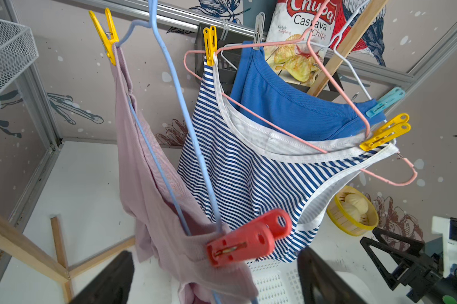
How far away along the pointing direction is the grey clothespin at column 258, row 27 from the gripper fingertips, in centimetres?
34.8

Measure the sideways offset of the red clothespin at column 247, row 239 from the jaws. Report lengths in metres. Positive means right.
+0.017

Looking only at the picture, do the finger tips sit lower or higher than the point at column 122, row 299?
higher

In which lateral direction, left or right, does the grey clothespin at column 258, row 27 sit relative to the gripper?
right

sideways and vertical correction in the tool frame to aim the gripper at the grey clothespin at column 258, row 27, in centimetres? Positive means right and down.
(+8.5, -11.7)

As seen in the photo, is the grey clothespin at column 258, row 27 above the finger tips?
yes

